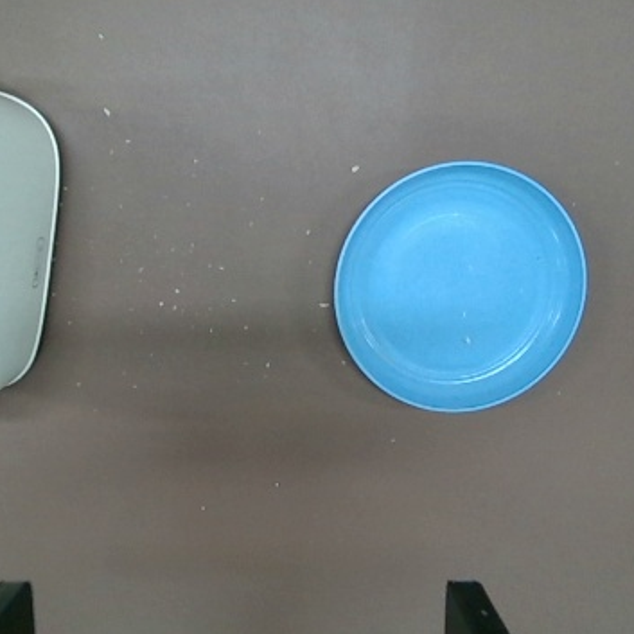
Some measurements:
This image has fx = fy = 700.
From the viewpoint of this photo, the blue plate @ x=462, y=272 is 56.0 centimeters away.
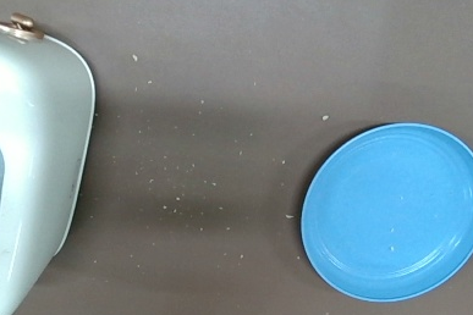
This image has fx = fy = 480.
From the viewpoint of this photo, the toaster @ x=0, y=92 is 29.9 centimeters away.
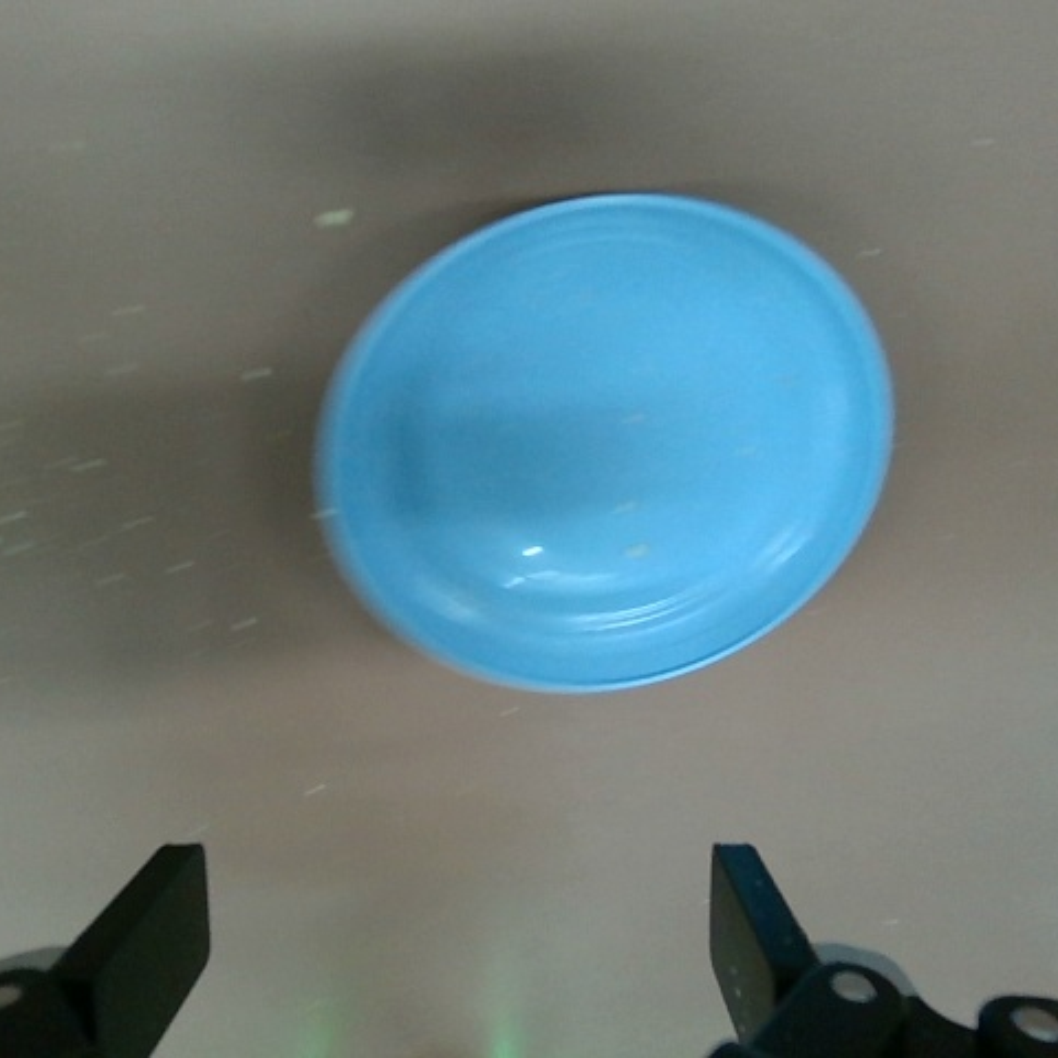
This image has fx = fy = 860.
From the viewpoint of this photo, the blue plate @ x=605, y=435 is 31.8 centimeters away.
